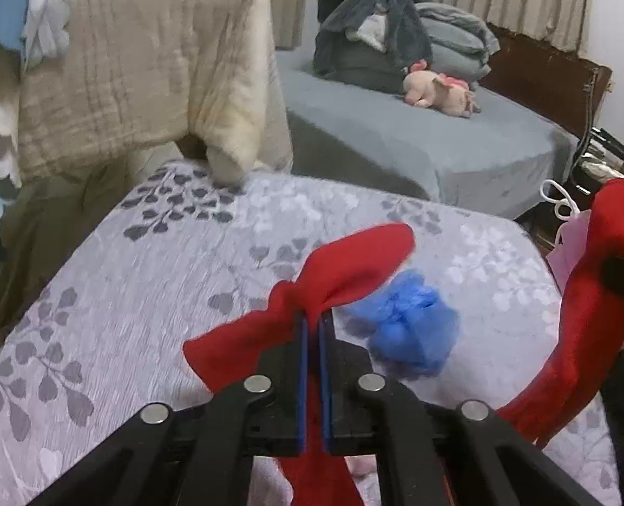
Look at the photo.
Is point x=122, y=39 more distant from the camera than 0.6 m? True or false? -> False.
Is point x=512, y=130 more distant from the camera than 2 m? True or false? -> False.
Is point x=363, y=54 more distant from the camera than 0.8 m? True or false? -> True.
Is point x=71, y=157 more distant from the camera than 0.2 m? True or false? -> True.
Is point x=96, y=144 more distant from the camera than 0.24 m? True or false? -> True.
Is point x=74, y=441 more distant from the camera than 0.1 m? True or false? -> True.
